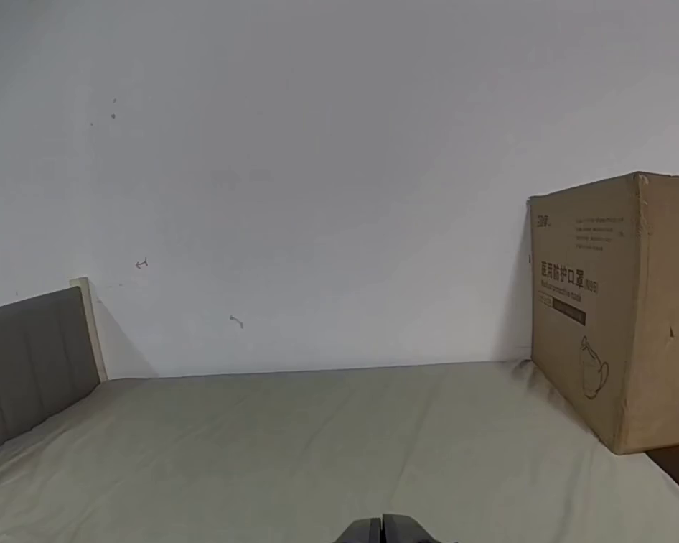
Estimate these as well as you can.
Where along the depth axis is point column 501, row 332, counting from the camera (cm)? 115.9 centimetres.
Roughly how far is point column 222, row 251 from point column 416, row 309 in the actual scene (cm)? 62.3 centimetres.
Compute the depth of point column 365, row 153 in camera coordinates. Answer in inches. 46.0 inches.
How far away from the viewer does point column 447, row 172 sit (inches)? 44.9 inches.
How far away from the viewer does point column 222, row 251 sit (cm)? 125.8 centimetres.
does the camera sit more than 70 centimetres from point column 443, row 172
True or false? True.
